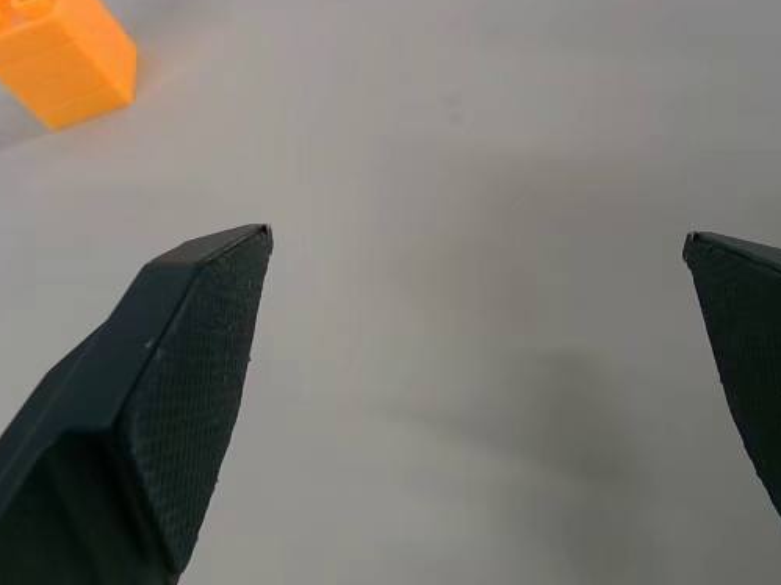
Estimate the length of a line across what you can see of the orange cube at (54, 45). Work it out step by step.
Real size ≈ 4.4 cm
Edges: (4, 84), (103, 7)
Apparent size = √((103 - 4)² + (84 - 7)²) = 125 px
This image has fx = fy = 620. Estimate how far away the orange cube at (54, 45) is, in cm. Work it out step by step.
Depth = focal length · real size / apparent size = 620 · 4.4 / 125 = 21.8 cm
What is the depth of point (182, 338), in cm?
6.7
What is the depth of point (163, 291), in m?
0.07
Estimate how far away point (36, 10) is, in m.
0.20
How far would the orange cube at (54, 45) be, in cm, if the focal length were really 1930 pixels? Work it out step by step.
Depth = focal length · real size / apparent size = 1930 · 4.4 / 125 = 67.9 cm
